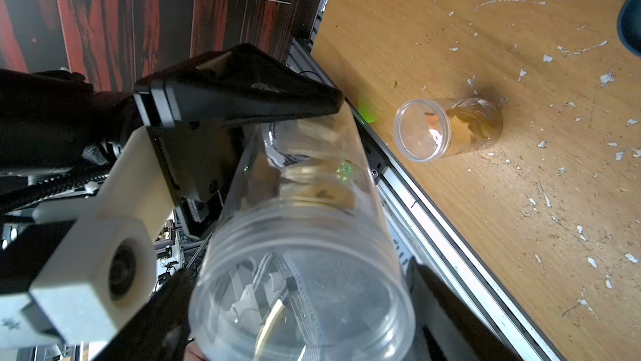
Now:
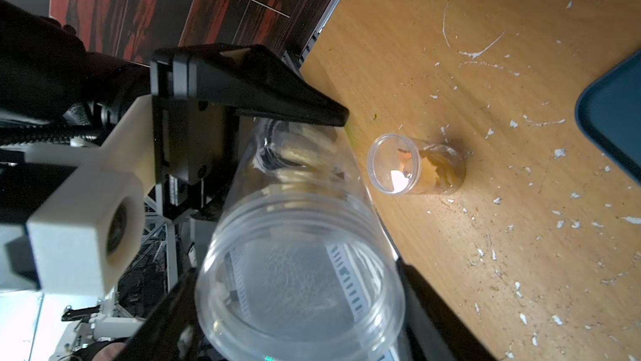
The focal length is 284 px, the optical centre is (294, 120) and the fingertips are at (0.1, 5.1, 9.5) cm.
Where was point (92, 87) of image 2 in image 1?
[98, 128]
